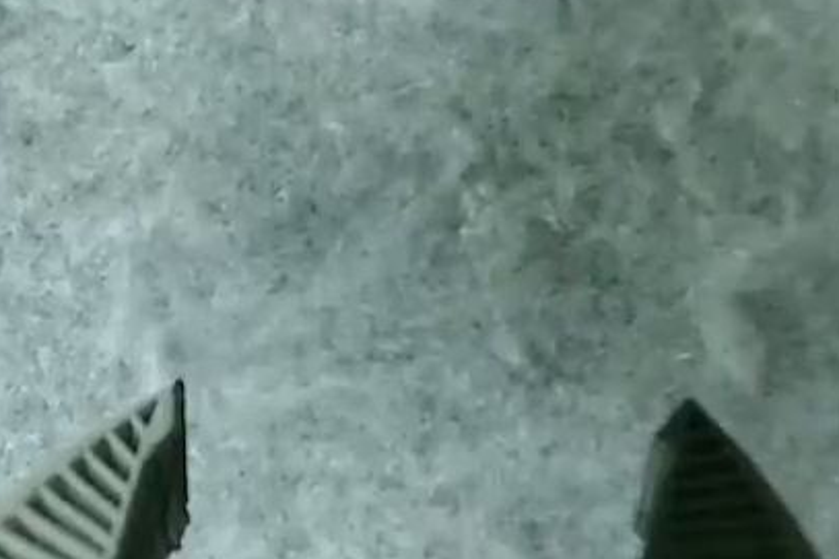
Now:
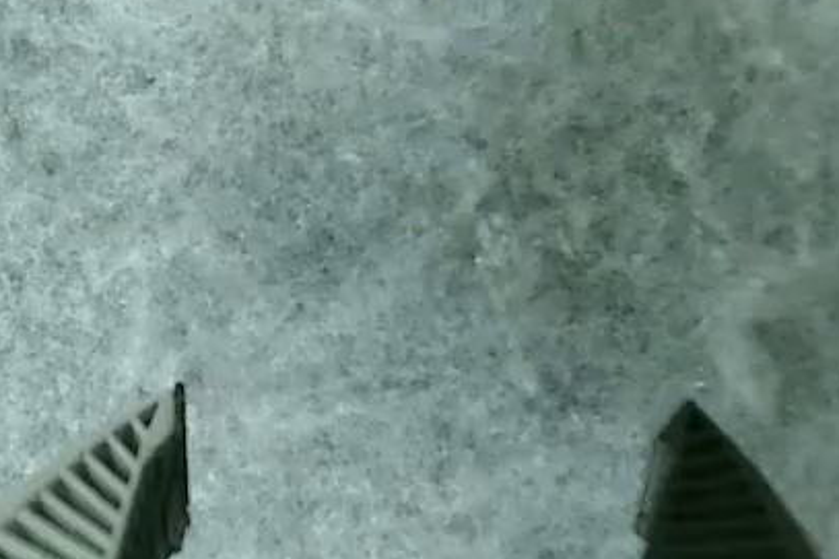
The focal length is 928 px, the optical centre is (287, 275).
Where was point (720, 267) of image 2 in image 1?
[706, 237]
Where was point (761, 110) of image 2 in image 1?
[749, 77]
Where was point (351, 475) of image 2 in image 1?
[335, 448]
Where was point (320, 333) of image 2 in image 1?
[304, 305]
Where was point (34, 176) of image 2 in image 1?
[11, 146]
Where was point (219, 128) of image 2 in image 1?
[200, 97]
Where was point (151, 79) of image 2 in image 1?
[130, 46]
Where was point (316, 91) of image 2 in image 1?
[299, 59]
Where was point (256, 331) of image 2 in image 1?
[239, 303]
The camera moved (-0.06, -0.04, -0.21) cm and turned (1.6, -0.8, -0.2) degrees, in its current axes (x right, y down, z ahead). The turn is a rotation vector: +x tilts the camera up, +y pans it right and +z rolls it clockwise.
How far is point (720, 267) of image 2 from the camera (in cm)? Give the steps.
Same point in image 1: (706, 237)
Lens distortion: small
Without the rotation = (706, 237) rotated by (-1.6, 0.8, 0.2) degrees = (721, 264)
Parallax in y = 264 - 267 = -3 px, too small to triangulate
Depth by eye ≈ 14.2 cm
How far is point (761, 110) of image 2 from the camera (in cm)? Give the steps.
Same point in image 1: (749, 77)
Lens distortion: small
Without the rotation = (749, 77) rotated by (-1.6, 0.8, 0.2) degrees = (763, 104)
Parallax in y = 104 - 110 = -6 px, too small to triangulate
Depth by eye ≈ 14.0 cm
